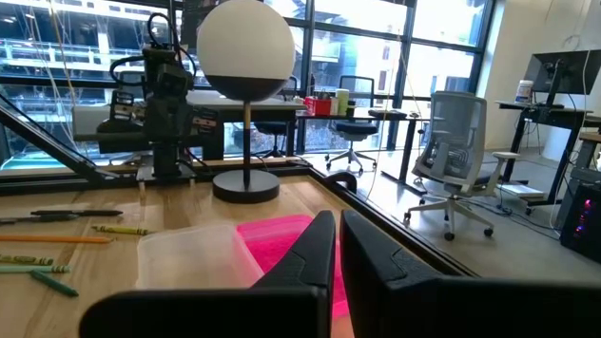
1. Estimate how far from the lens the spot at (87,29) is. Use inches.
116.1
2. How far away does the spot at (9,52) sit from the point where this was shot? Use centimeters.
272.6
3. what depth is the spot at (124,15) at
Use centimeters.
302.3
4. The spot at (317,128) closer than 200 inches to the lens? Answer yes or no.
Yes
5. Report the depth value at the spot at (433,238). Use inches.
91.7
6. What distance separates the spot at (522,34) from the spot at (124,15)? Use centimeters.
505.6
